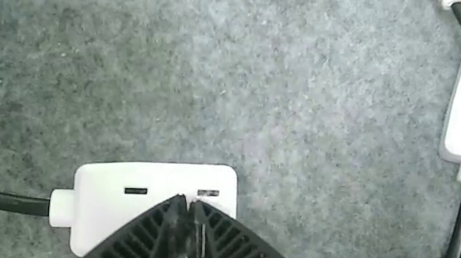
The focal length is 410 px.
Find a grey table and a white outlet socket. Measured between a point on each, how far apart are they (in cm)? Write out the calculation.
Grey table: at (55, 35), depth ≈ 14.4 cm
White outlet socket: at (113, 203), depth ≈ 12.9 cm
Gap in the image plane ≈ 6.1 cm
Depth gap = 14.4 - 12.9 = 1.5 cm
Total distance = sqrt(gap in the image plane^2 + depth gap^2) = sqrt(6.1^2 + 1.5^2) = 6.3 cm
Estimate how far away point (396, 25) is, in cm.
16.3
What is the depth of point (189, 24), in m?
0.151
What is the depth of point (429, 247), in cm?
15.6
